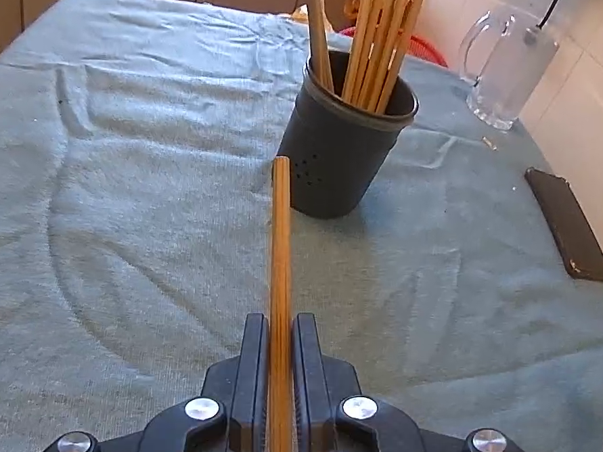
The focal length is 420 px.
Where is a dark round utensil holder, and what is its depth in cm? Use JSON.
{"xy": [335, 145], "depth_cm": 26.3}
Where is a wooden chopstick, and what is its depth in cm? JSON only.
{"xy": [282, 413], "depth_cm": 11.4}
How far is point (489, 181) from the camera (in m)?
0.420
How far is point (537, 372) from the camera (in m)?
0.266
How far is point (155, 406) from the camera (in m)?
0.192
